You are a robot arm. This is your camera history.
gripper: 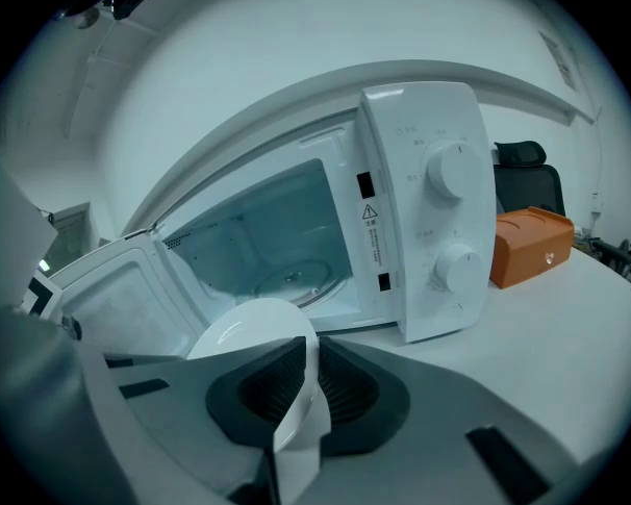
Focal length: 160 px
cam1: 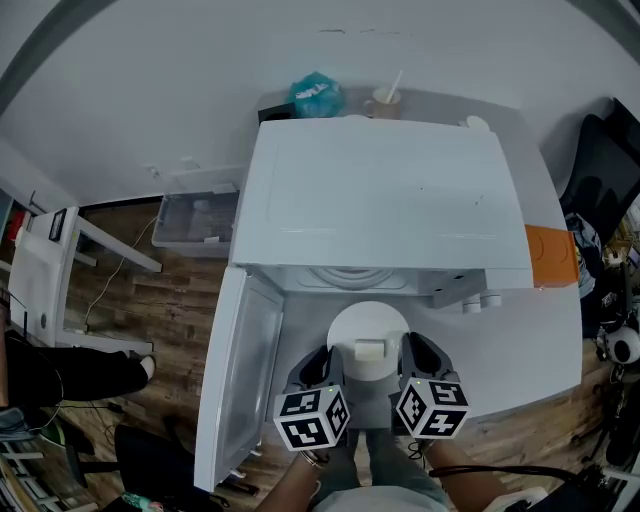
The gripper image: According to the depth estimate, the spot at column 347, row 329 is 22.1 cm from the camera.
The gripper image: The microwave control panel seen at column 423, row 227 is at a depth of 10.6 cm.
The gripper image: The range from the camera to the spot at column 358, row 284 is 17.2 cm.
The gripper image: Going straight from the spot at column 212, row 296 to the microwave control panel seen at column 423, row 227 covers 36.7 cm.
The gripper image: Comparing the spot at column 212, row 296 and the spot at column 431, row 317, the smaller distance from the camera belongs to the spot at column 431, row 317.
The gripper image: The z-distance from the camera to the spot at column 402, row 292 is 13.8 cm.
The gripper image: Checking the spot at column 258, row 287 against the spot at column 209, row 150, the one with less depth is the spot at column 209, row 150.
